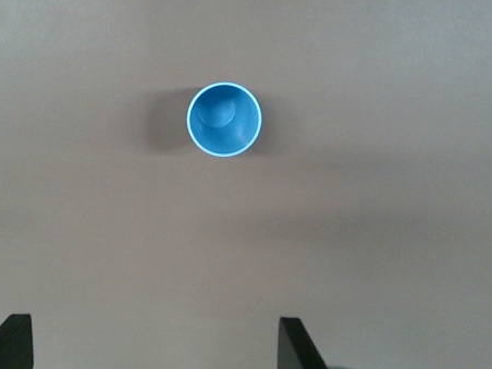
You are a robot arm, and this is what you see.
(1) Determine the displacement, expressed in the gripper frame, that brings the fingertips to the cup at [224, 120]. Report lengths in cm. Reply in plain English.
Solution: Travel 6.3 cm to the right, 8.2 cm up and 38.7 cm forward.
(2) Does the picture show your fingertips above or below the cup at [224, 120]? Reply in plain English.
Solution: The fingertips appear below the cup at [224, 120] in the picture.
